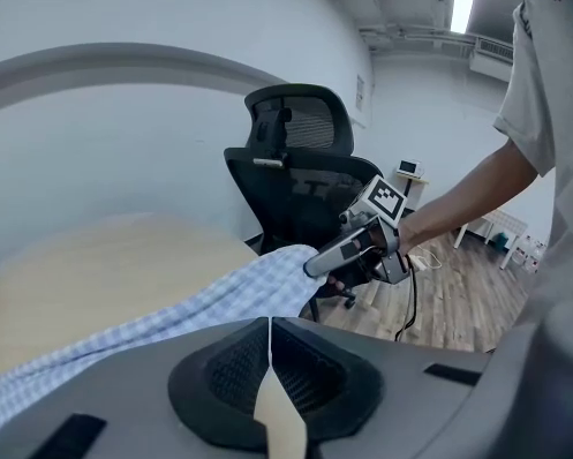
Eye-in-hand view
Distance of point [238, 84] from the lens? 1.008 m
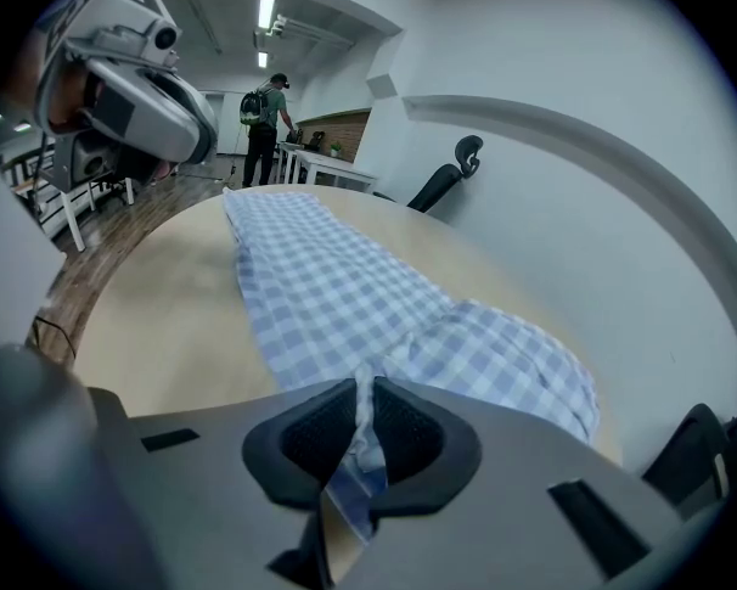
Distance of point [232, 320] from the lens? 0.116 m
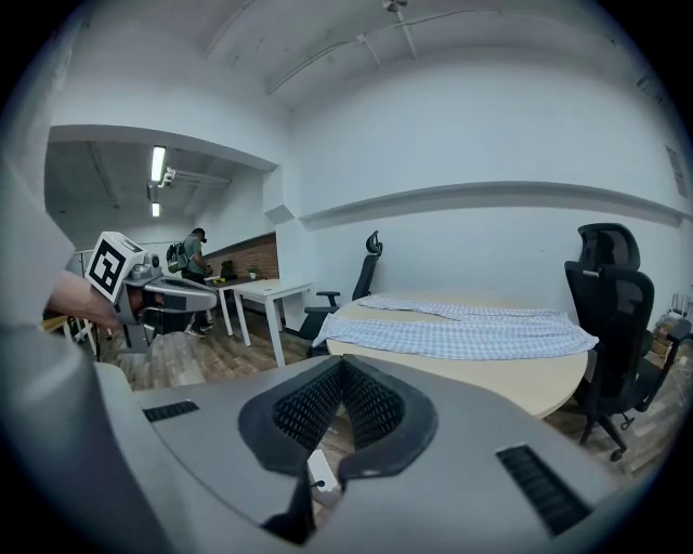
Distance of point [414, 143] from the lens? 1.070 m
